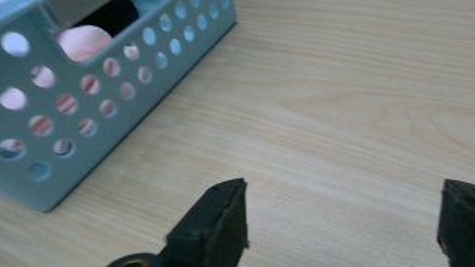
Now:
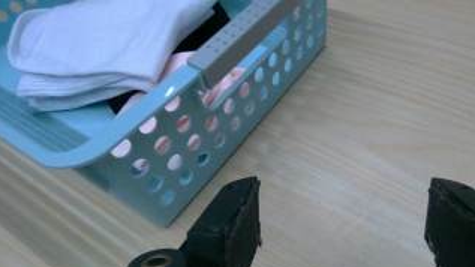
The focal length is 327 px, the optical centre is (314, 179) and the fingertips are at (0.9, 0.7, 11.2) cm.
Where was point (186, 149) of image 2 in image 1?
[56, 111]
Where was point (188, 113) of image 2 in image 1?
[46, 63]
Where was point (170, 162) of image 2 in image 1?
[31, 124]
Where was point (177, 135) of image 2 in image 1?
[36, 91]
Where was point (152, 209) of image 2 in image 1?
[17, 184]
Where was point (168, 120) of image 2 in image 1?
[15, 67]
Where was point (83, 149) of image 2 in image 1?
out of view
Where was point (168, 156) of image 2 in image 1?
[26, 116]
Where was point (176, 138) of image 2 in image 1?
[34, 94]
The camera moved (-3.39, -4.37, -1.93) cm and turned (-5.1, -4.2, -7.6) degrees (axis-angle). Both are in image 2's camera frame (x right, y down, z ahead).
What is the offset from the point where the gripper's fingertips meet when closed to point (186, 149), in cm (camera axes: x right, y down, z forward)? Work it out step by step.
In image 1: (56, 111)
Lens distortion: small
Without the rotation = (56, 111) rotated by (5.1, 4.2, 7.6) degrees = (99, 53)
Disparity in y = 53 - 149 = -96 px
Pixels from centre = 53 - 179 = -126 px
Depth = (focal length × move down - pixels from centre × move ahead) / disparity = (327 × (-4.37) - (-126) × (-1.93)) / (-96) = (-1428.99 - 243.18) / (-96) = -1672.17 / (-96) = 17.4 cm
Right of the camera = (x - centre x) × depth / focal length = (186 - 314) × 17.4 / 327 = -6.8 cm
Down from the camera = (y - centre y) × depth / focal length = (149 - 179) × 17.4 / 327 = -1.6 cm
Offset = (right, down, depth) - fingertips = (-6.8, -1.6, 17.4) - (0.9, 0.7, 11.2) = (-7.7, -2.3, 6.2) cm
Between the fingers? no
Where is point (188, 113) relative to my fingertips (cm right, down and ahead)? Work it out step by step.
In image 1: (46, 63)
Lens distortion: small
Without the rotation = (46, 63) rotated by (5.1, 4.2, 7.6) degrees = (93, 4)
Disparity in y = 4 - 113 = -109 px
Pixels from centre = 4 - 179 = -175 px
Depth = (focal length × move down - pixels from centre × move ahead) / disparity = (327 × (-4.37) - (-175) × (-1.93)) / (-109) = (-1428.99 - 337.75) / (-109) = -1766.74 / (-109) = 16.2 cm
Right of the camera = (x - centre x) × depth / focal length = (188 - 314) × 16.2 / 327 = -6.2 cm
Down from the camera = (y - centre y) × depth / focal length = (113 - 179) × 16.2 / 327 = -3.3 cm
Offset = (right, down, depth) - fingertips = (-6.2, -3.3, 16.2) - (0.9, 0.7, 11.2) = (-7.1, -4.0, 5.0) cm
Between the fingers? no
